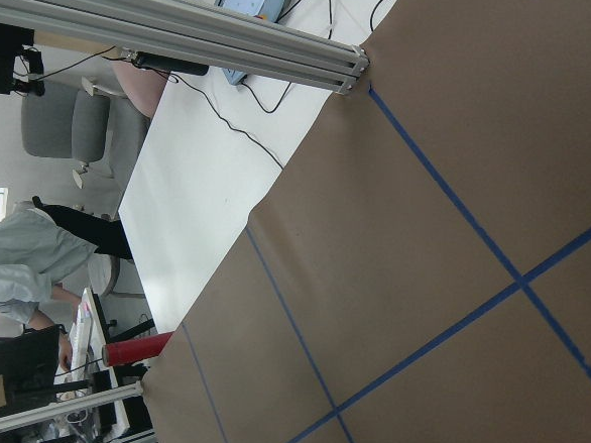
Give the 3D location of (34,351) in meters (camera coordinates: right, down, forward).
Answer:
(-1.116, 0.558, 1.989)

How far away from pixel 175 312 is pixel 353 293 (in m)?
0.886

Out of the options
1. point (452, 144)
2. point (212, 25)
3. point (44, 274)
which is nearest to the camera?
point (212, 25)

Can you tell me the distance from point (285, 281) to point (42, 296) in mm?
1777

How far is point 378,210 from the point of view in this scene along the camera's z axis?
0.690 meters

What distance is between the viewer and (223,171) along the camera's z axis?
1.217 metres

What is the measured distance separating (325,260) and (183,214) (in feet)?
2.417

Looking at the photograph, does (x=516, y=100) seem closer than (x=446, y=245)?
Yes

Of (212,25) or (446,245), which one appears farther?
(446,245)

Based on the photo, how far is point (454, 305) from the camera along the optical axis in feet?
1.972

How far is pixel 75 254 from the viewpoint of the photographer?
2.345m

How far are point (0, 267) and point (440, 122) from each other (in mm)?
2185

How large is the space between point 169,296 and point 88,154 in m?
1.611

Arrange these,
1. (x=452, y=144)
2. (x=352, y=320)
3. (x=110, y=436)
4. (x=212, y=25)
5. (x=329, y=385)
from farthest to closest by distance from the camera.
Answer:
1. (x=110, y=436)
2. (x=329, y=385)
3. (x=352, y=320)
4. (x=452, y=144)
5. (x=212, y=25)

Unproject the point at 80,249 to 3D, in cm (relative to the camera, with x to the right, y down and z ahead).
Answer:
(-109.1, 14.3, 236.5)

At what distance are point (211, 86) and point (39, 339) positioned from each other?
1.428 meters

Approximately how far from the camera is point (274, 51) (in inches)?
23.33

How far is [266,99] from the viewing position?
1.060 meters

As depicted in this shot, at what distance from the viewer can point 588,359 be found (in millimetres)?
482

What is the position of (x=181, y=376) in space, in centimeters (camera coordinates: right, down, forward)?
(-30.2, 41.0, 122.7)

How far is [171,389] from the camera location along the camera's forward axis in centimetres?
127.6

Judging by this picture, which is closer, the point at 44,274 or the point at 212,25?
the point at 212,25

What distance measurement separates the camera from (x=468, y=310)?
0.585m
